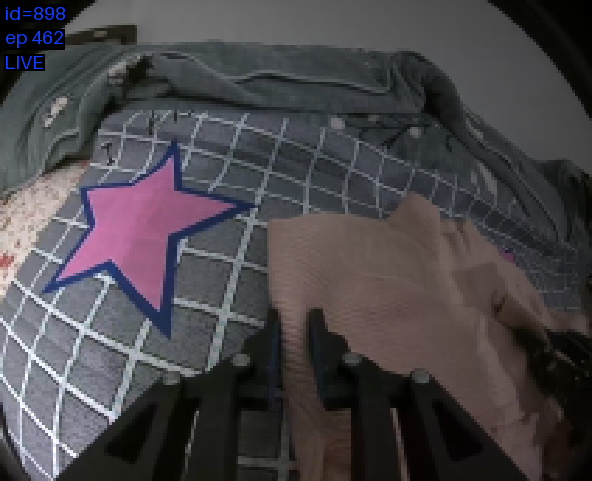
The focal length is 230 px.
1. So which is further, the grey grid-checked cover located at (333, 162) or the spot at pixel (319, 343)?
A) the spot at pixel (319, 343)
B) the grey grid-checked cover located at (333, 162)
B) the grey grid-checked cover located at (333, 162)
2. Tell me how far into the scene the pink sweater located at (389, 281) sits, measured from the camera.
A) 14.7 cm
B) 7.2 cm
A) 14.7 cm
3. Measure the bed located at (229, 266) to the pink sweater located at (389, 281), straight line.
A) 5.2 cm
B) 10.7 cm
B) 10.7 cm
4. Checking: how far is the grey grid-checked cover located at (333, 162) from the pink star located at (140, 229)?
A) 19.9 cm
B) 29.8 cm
A) 19.9 cm
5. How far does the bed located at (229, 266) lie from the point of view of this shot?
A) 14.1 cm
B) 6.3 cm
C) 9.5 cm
A) 14.1 cm
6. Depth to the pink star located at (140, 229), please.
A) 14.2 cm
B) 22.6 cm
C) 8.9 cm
A) 14.2 cm
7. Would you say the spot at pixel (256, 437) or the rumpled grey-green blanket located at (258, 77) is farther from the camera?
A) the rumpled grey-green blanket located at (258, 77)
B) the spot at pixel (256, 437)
A) the rumpled grey-green blanket located at (258, 77)
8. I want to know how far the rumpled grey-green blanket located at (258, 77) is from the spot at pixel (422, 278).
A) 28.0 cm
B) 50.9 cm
A) 28.0 cm
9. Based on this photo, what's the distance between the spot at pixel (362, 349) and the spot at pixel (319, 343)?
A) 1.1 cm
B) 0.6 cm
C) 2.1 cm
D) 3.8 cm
D) 3.8 cm
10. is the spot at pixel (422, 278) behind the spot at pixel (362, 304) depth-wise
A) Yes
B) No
A) Yes
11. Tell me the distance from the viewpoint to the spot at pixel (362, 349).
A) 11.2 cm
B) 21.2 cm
A) 11.2 cm
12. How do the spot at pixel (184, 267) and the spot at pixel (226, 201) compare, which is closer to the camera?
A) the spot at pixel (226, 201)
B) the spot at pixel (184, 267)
B) the spot at pixel (184, 267)
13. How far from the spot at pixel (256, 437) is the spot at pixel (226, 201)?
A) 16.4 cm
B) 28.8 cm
A) 16.4 cm
